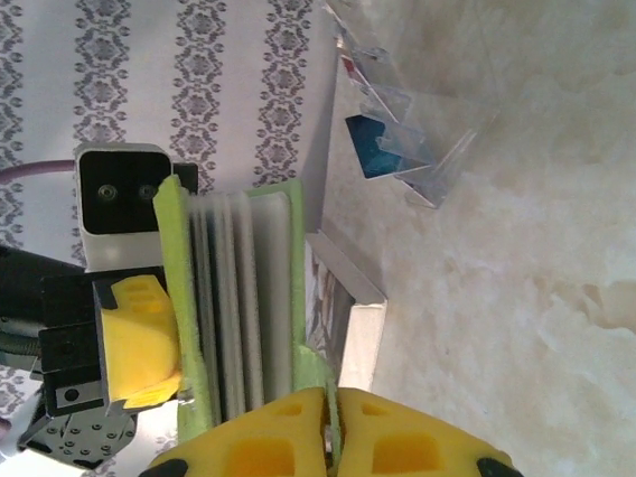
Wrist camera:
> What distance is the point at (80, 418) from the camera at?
0.286 meters
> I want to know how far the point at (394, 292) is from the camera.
0.445 meters
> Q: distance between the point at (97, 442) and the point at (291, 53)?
0.607 meters
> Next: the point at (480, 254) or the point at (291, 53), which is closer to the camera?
the point at (480, 254)
